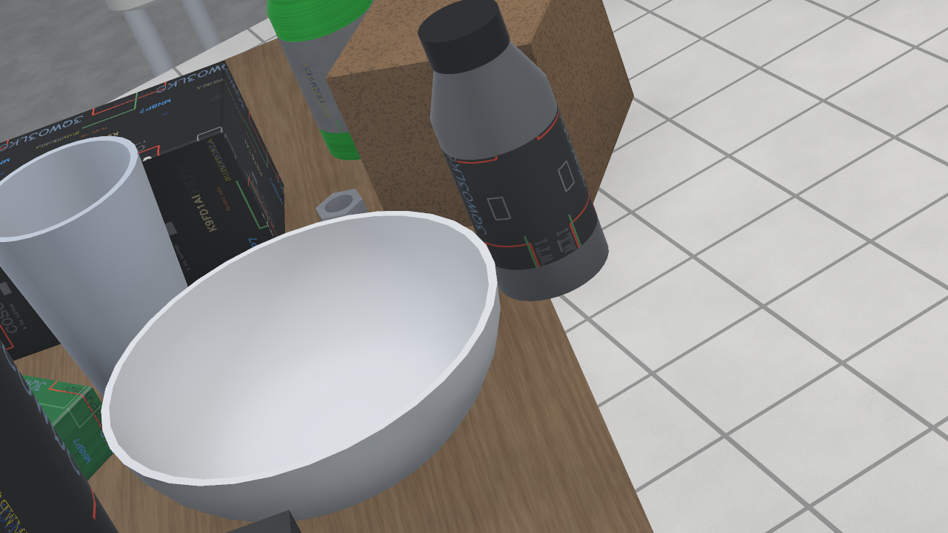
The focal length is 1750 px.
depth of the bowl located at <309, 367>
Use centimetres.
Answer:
Roughly 65.4 cm.
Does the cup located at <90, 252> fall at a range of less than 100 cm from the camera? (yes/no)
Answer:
Yes.
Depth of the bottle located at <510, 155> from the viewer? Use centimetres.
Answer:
Roughly 61.8 cm.
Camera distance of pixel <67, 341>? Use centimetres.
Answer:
Roughly 67.4 cm.
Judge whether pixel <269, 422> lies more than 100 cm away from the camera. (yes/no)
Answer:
No.
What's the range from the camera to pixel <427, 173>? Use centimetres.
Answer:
Roughly 70.2 cm.
